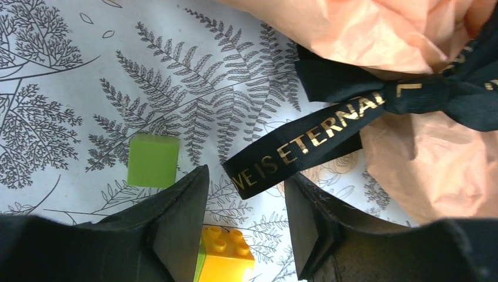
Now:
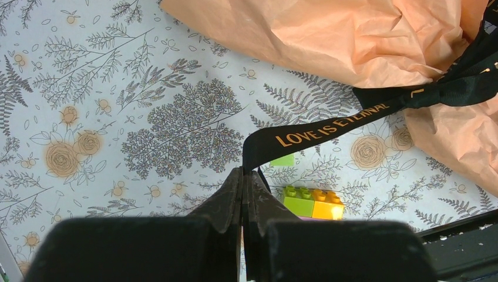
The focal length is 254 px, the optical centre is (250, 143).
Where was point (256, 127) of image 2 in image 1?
[112, 105]
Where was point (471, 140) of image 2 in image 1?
[455, 176]
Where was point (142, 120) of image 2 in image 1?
out of view
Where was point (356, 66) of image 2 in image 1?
[330, 3]
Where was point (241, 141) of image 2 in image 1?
[75, 128]
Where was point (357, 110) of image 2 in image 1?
[292, 104]
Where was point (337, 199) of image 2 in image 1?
[245, 248]
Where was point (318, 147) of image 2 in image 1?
[223, 157]
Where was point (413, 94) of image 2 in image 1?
[401, 90]
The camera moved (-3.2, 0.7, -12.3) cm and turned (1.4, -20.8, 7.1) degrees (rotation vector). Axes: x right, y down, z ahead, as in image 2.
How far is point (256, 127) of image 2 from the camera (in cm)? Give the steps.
Same point in image 1: (112, 105)
Lens distortion: small
With the camera's turn undone = (112, 105) rotated by (-1.4, 20.8, -7.1) degrees = (213, 125)
Shift in x = 213 - 256 = -43 px
Pixels from centre = 213 - 250 = -37 px
Depth = (focal length · move right - pixels from centre · move ahead) / shift = (254 · (-3.2) - (-37) · (-12.3)) / (-43) = (-812.8 - 455.1) / (-43) = -1267.9 / (-43) = 29.5 cm
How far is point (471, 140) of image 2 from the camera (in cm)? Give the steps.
Same point in image 1: (455, 176)
Lens distortion: small
With the camera's turn undone = (455, 176) rotated by (-1.4, 20.8, -7.1) degrees = (691, 155)
Shift in x = 691 - 471 = 220 px
Pixels from centre = 691 - 250 = 441 px
Depth = (focal length · move right - pixels from centre · move ahead) / shift = (254 · (-3.2) - 441 · (-12.3)) / 220 = (-812.8 - (-5424.3)) / 220 = 4611.5 / 220 = 21.0 cm
